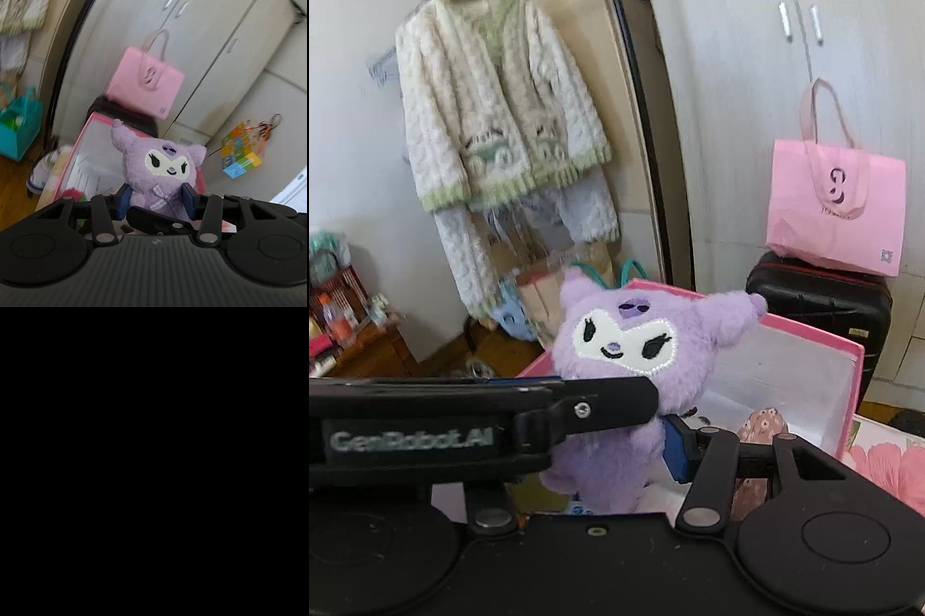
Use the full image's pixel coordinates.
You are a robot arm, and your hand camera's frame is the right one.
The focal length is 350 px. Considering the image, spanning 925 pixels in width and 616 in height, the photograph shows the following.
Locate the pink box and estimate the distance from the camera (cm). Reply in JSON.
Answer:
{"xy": [855, 379], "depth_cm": 18.7}

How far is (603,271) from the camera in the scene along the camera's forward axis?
1157 mm

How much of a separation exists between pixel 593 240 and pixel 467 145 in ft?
1.805

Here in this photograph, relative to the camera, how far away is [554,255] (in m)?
1.176

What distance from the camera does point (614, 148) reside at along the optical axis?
105.4 centimetres

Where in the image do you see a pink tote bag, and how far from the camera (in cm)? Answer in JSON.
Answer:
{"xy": [836, 203], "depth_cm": 61.9}

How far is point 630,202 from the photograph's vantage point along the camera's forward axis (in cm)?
114.6

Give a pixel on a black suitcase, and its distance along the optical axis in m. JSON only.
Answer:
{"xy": [823, 303], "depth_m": 0.653}

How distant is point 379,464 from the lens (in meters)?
0.056

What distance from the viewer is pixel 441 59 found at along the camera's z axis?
601 millimetres

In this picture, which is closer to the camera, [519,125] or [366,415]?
[366,415]

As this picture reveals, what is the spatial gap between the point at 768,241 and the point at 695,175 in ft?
0.934

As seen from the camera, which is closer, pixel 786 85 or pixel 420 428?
pixel 420 428

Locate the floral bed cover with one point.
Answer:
(908, 474)

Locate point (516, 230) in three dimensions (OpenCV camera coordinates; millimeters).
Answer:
(-427, -335, 1450)

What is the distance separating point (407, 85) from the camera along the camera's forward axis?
0.603m

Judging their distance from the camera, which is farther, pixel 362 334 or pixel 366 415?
pixel 362 334

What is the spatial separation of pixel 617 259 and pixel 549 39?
2.677ft

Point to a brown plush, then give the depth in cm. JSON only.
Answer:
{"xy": [761, 421], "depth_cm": 21.3}

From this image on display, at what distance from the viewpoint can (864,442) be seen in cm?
24.5

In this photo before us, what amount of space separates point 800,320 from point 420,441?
30.30 inches

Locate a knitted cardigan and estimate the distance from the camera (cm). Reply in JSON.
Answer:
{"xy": [500, 118], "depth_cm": 75.2}

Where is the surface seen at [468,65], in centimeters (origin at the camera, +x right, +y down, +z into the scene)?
(-34.8, -60.6, 65.7)
